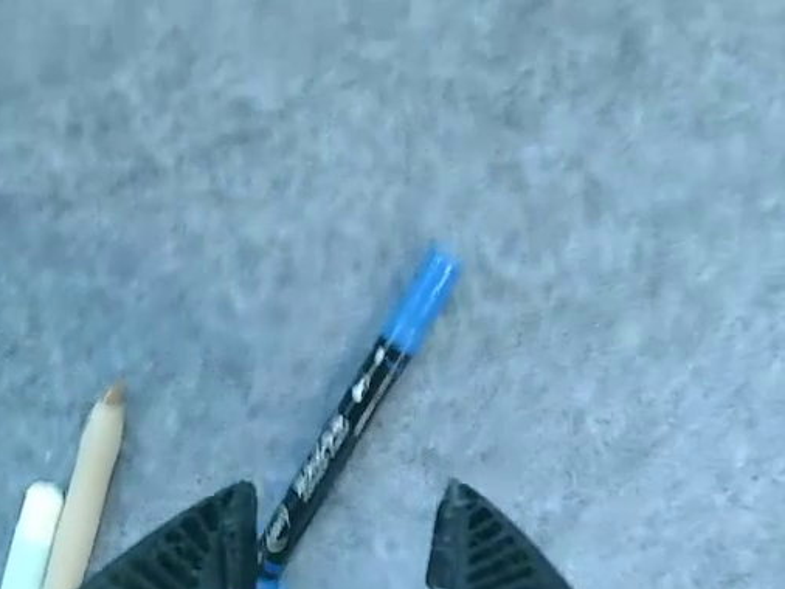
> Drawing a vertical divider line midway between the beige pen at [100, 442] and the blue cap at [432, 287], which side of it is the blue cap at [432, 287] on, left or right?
right
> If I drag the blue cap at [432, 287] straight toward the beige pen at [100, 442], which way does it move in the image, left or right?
left
